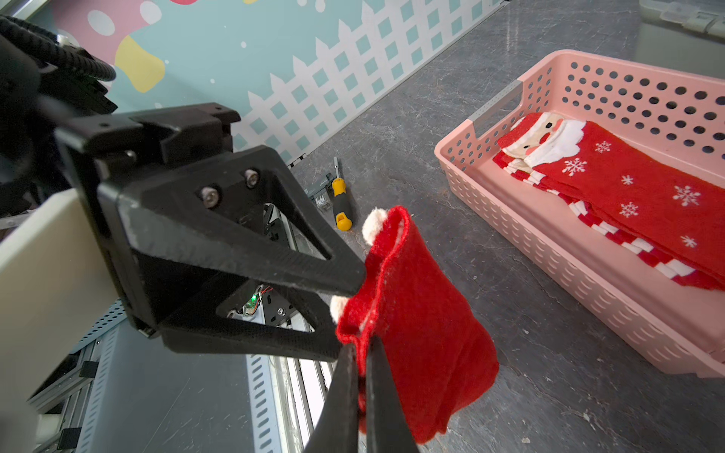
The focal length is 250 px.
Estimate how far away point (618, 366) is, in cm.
23.0
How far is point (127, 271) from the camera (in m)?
0.10
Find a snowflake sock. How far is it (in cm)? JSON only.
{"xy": [648, 199], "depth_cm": 25.3}
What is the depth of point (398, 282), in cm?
9.9
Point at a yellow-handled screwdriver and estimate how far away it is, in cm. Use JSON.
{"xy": [341, 200], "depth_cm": 44.5}
